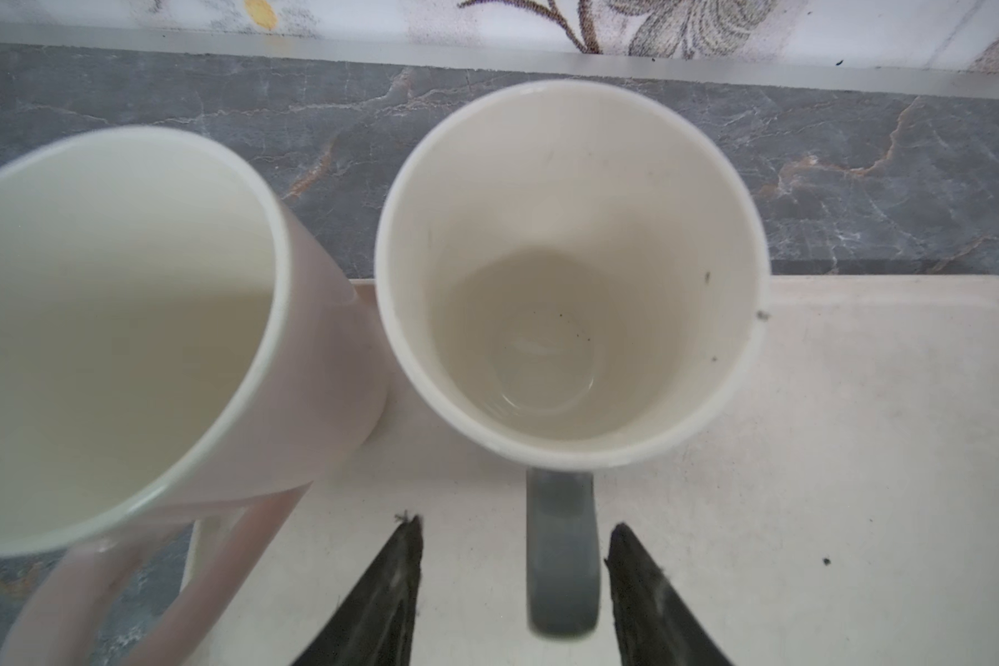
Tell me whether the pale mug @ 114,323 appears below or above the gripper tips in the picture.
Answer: above
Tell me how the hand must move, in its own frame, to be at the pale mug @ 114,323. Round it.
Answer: 11 cm left, 4 cm up and 3 cm forward
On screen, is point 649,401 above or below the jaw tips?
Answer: above
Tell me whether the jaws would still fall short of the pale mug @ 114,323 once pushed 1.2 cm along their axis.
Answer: yep
